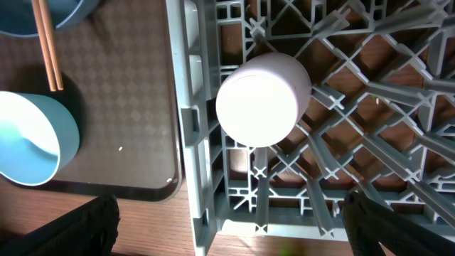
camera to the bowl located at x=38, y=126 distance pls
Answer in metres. 0.318 m or so.
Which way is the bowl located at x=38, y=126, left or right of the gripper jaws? left
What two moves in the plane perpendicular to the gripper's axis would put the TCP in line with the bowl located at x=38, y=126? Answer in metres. Move the gripper 0.262 m left and 0.061 m down.
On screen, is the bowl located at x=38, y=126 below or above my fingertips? In the 2D image, the bowl located at x=38, y=126 is above the fingertips.
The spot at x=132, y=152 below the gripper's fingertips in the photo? No.
